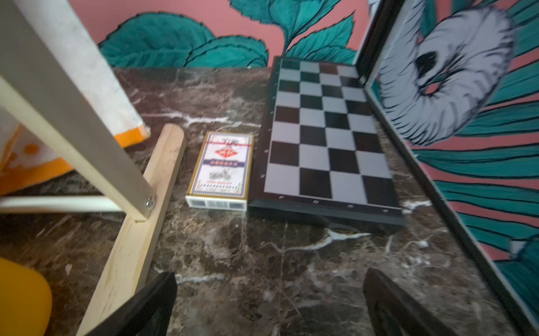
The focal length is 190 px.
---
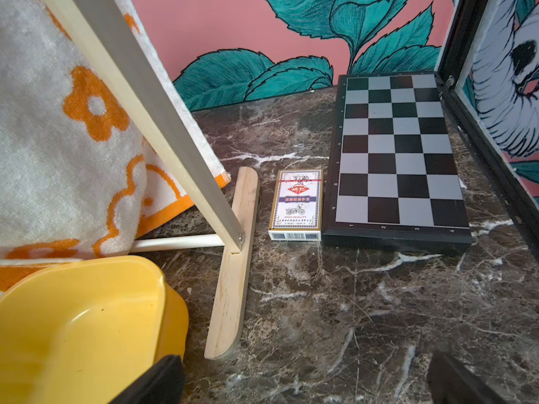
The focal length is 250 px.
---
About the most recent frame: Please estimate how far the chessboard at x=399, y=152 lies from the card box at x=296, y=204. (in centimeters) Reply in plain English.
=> Roughly 13.5cm.
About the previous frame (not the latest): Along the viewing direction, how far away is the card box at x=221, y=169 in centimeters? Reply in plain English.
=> The camera is 19.8cm from the card box at x=221, y=169.
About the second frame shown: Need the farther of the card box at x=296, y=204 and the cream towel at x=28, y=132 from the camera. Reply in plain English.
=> The card box is further away.
